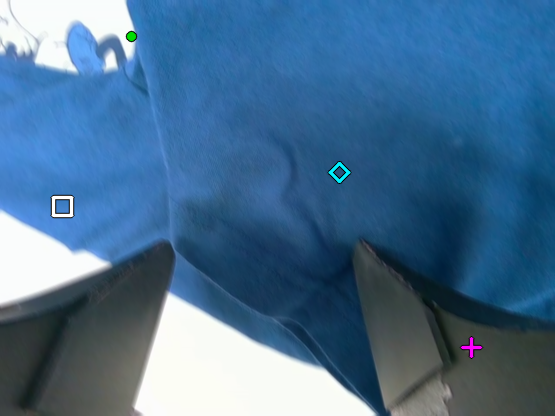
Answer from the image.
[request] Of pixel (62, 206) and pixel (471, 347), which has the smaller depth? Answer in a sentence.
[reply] Pixel (471, 347) is in front.
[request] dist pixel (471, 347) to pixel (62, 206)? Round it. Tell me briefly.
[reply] Approximately 19 cm.
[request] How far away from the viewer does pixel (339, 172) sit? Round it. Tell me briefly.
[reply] 13 cm, roughly.
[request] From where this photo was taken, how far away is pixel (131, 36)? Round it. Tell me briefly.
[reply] 14 cm, roughly.
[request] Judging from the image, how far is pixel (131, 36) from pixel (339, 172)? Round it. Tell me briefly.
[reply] Approximately 10 cm.
